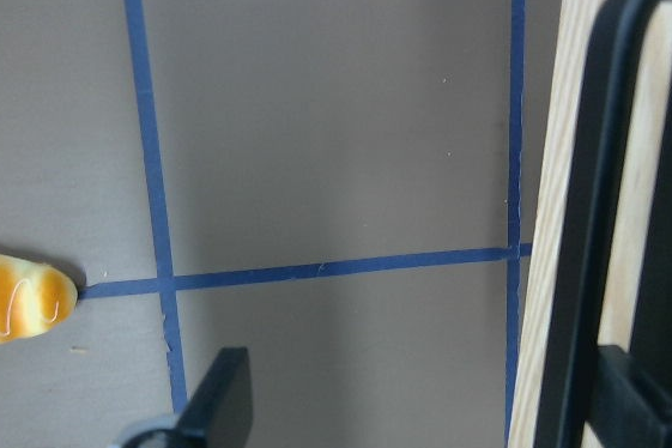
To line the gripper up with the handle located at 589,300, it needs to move 0.04 m to the right.
